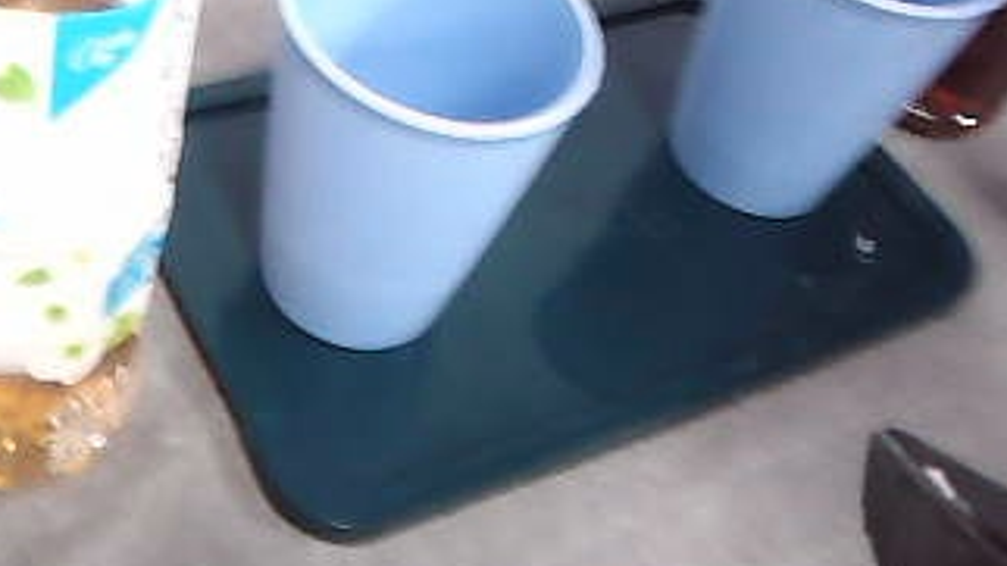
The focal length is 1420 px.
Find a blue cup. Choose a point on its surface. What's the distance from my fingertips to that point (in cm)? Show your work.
Where the fingertips would meet: at (365, 480), depth: about 12.3 cm
Blue cup: at (439, 60), depth: about 40.4 cm
Ahead = object depth - fingertip depth = 40.4 - 12.3 = 28.1 cm
Right of the fingertips: about 2.3 cm
Down from the fingertips: about -5.2 cm
Total distance = sqrt(ahead^2 + right^2 + down^2) = sqrt(28.1^2 + 2.3^2 + (-5.2)^2) = 28.7 cm
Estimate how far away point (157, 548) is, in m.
0.363
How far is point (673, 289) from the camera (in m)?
0.453
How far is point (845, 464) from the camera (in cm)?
42.7
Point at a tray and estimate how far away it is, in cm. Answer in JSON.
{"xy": [627, 308], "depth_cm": 44.3}
